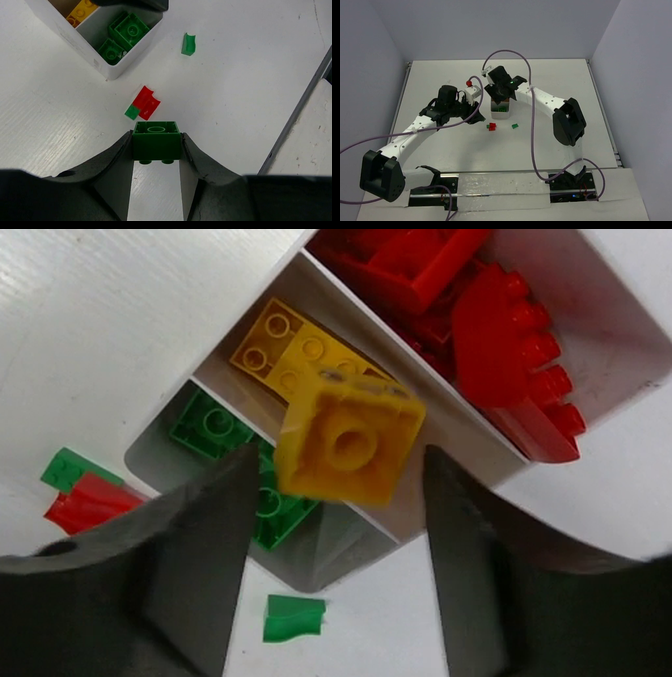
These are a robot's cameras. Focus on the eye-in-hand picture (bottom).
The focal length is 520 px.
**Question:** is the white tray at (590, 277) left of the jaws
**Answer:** no

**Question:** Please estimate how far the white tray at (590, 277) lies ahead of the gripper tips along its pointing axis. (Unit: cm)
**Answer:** approx. 2.9 cm

